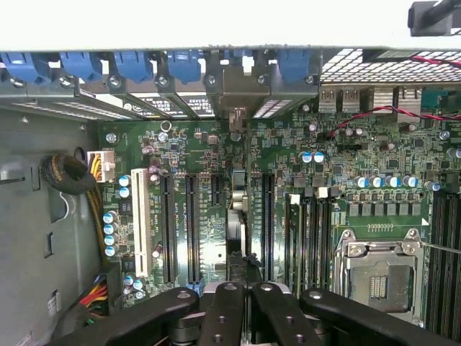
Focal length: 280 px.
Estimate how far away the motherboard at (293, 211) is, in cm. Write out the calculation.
Physical size ≈ 28.2 cm
Edges: (103, 199), (443, 221)
Size in the image = sqrt((443 - 103)^2 + (221 - 199)^2) = 341 px
Depth = focal length * physical size / size in the image = 280 * 28.2 / 341 = 23.2 cm
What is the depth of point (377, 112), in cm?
20.0
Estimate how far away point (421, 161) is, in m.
0.231
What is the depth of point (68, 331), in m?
0.178
